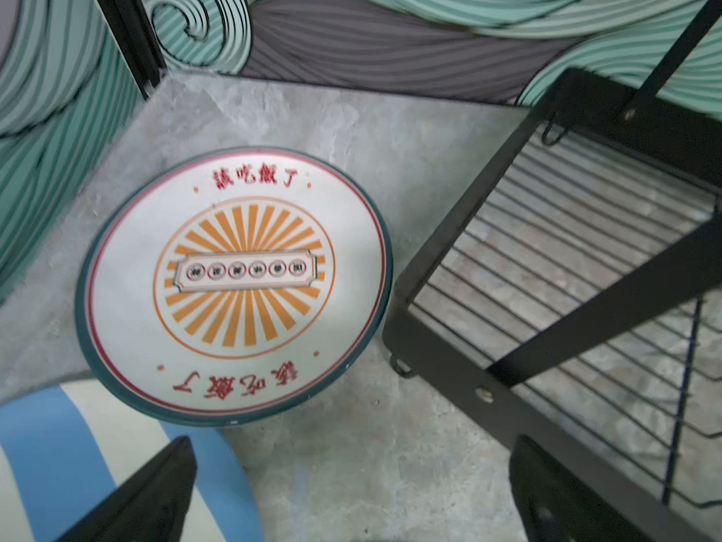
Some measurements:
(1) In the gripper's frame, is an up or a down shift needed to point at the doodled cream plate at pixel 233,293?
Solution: Down
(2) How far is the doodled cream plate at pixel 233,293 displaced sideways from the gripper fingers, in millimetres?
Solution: Left: 79 mm
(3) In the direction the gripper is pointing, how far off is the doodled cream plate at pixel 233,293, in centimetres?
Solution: 13.1 cm
